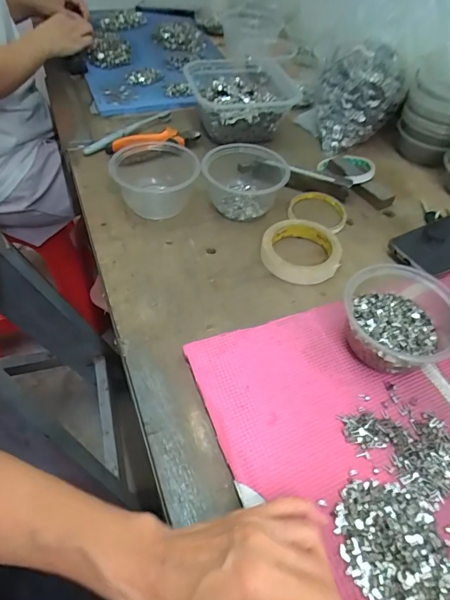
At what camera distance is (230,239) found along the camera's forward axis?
0.544 meters

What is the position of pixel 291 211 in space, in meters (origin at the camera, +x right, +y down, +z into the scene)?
(0.097, -0.128, 0.594)

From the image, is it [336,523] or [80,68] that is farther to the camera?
[80,68]

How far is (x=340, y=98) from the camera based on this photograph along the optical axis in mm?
678

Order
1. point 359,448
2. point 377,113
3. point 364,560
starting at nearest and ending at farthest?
point 364,560, point 359,448, point 377,113

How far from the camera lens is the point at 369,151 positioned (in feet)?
2.416

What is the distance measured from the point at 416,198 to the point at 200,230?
1.124 ft

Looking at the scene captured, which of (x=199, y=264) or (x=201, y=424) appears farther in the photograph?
(x=199, y=264)

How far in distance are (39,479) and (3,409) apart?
0.942 ft

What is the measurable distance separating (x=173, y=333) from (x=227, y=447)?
136 millimetres

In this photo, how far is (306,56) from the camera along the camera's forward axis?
92.9cm

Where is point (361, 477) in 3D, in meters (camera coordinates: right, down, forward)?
(0.115, 0.150, 0.346)

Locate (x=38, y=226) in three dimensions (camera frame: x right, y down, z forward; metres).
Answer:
(-0.423, -0.167, 0.926)

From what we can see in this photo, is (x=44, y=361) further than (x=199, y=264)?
Yes

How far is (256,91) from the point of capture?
695 mm

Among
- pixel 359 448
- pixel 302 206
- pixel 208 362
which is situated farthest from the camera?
pixel 302 206

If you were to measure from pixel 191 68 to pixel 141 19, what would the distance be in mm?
447

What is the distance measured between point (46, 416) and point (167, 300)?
0.942ft

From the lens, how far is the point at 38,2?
84.2 centimetres

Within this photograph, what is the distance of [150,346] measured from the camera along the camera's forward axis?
429mm

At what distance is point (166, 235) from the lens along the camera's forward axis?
21.17 inches

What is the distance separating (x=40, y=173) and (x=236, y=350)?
64.9cm

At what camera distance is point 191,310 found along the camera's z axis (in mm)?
462
